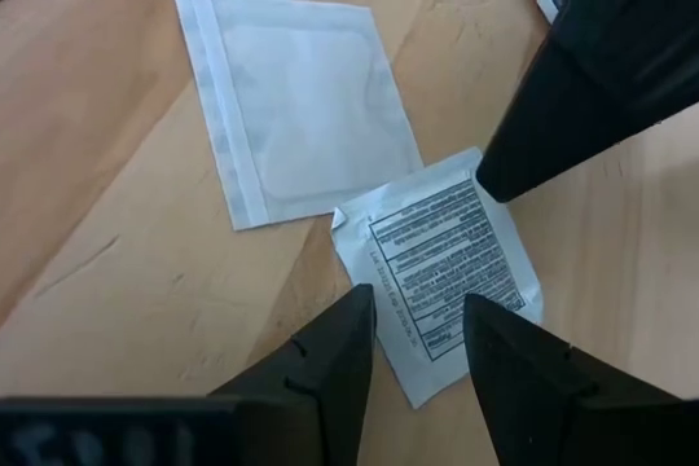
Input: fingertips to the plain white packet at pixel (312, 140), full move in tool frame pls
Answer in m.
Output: 0.027 m left, 0.041 m up, 0.019 m forward
